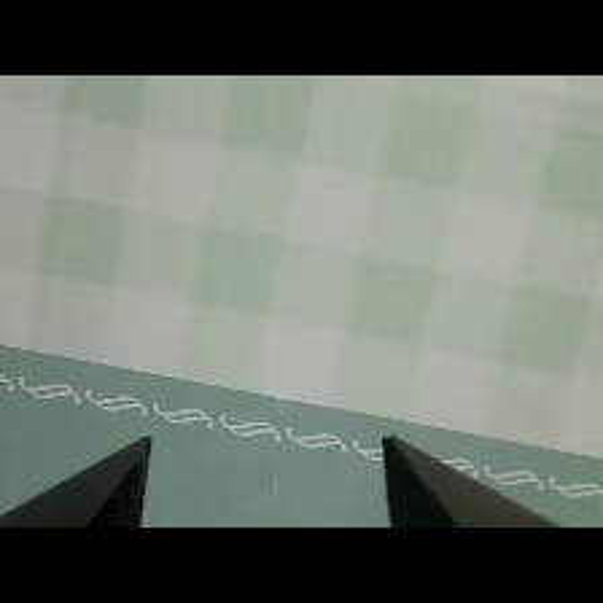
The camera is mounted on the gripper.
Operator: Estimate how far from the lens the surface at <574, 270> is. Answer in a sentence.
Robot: The estimated depth of the surface at <574, 270> from the camera is 12.4 in.
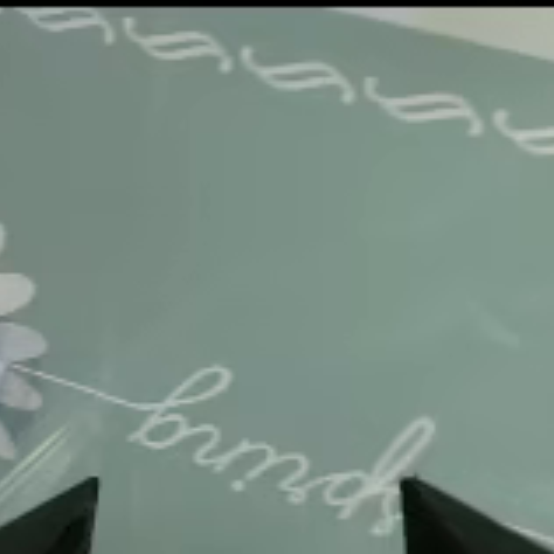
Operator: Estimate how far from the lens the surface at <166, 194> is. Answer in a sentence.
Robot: The estimated depth of the surface at <166, 194> from the camera is 10.0 in.
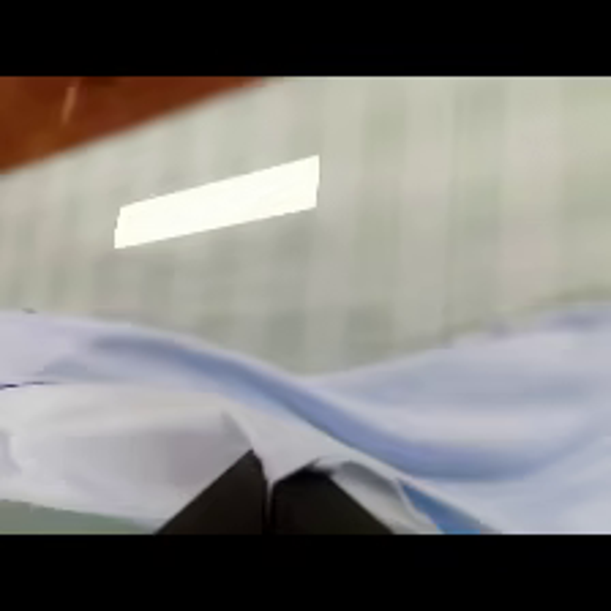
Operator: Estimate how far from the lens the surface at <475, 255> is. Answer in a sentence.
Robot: The estimated depth of the surface at <475, 255> from the camera is 17.6 in.
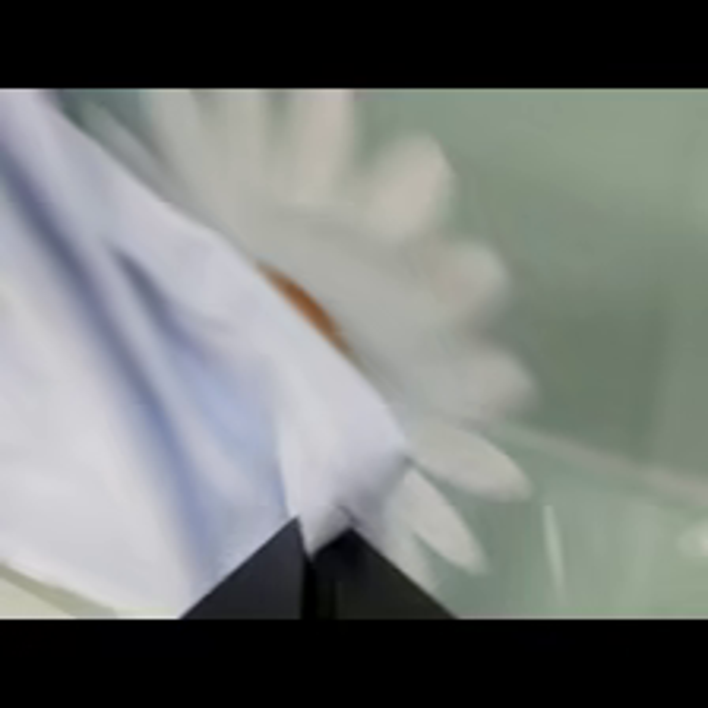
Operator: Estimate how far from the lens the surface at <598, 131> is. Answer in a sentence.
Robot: The estimated depth of the surface at <598, 131> from the camera is 5.0 in.
